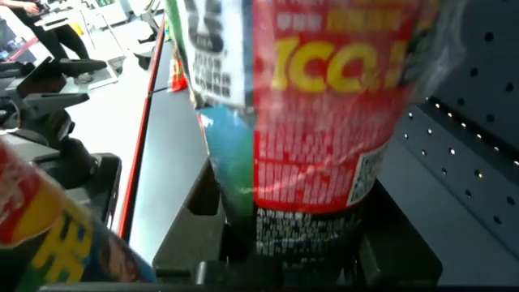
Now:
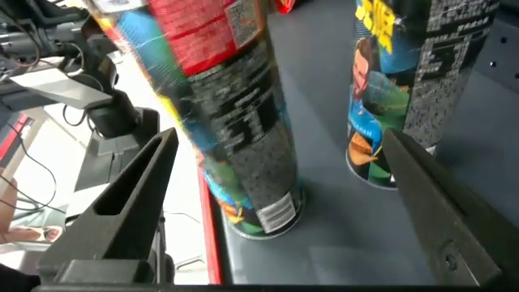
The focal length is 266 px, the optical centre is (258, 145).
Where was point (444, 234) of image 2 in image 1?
on the gripper
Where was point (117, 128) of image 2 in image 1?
[67, 183]
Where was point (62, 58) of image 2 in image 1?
[3, 113]
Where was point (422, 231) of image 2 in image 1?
on the gripper
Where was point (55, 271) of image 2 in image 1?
on the gripper
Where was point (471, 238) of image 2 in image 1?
on the gripper
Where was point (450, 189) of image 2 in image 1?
on the gripper
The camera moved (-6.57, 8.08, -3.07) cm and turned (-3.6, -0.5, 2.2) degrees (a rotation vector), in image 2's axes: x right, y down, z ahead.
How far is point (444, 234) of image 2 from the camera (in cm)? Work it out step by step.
Match in image 1: it moves with the camera, so can't triangulate
Estimated depth ≈ 8.0 cm
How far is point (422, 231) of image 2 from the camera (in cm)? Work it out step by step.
Match in image 1: it moves with the camera, so can't triangulate
Estimated depth ≈ 9.2 cm
